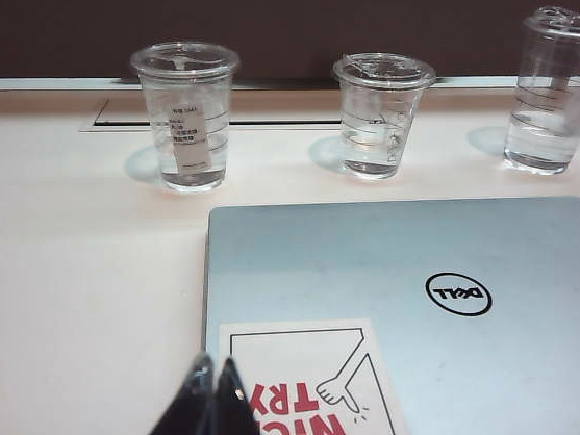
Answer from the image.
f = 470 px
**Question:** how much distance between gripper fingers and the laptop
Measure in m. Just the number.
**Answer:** 0.264

